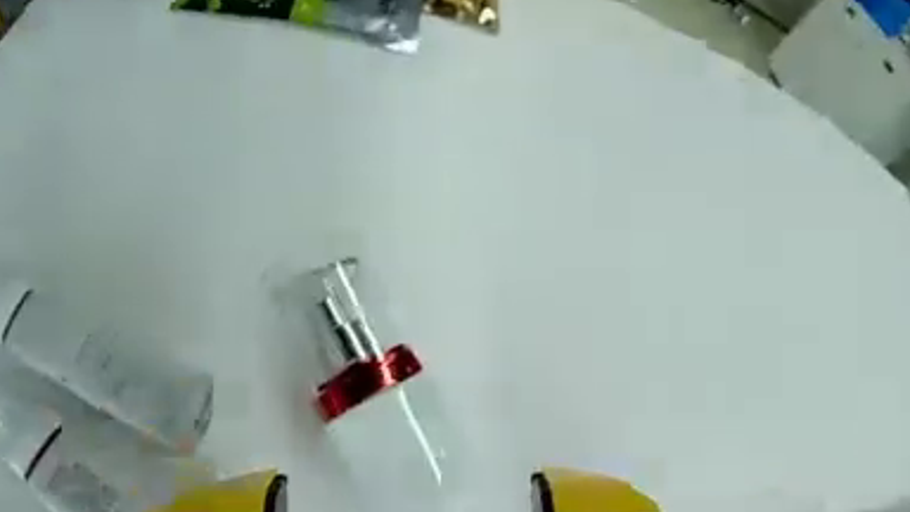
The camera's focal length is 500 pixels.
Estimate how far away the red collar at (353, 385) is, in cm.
17.0
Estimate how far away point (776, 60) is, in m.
2.080
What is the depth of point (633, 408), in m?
0.228
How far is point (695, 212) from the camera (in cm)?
30.5
